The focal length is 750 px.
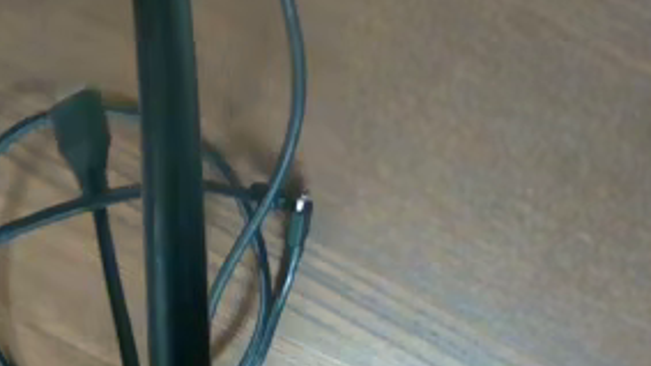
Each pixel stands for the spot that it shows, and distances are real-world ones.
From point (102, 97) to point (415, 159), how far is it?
0.156 metres

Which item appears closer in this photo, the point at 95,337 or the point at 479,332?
the point at 95,337

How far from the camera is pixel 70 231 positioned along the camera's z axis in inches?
14.14

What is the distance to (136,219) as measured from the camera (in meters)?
0.363

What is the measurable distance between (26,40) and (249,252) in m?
0.152

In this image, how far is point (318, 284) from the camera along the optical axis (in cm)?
38.1

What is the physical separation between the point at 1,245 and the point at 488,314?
247 millimetres

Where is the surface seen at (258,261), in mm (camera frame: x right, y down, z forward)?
(-34, 39, 374)

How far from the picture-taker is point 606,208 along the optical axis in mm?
396

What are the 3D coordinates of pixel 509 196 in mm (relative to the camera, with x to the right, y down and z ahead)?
(87, 6, 388)

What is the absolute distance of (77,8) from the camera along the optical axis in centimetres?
34.5

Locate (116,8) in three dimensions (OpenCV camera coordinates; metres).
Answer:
(-0.101, -0.085, 0.348)

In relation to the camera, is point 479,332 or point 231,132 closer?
point 231,132

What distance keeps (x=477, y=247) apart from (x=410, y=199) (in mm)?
41

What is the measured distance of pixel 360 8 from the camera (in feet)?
1.198

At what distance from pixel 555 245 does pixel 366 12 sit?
14.8cm

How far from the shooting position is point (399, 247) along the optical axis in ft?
1.259

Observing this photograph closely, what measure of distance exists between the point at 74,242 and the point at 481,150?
206 millimetres

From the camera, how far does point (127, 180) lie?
360 millimetres

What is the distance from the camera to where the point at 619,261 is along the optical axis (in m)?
0.400

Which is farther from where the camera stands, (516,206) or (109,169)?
(516,206)
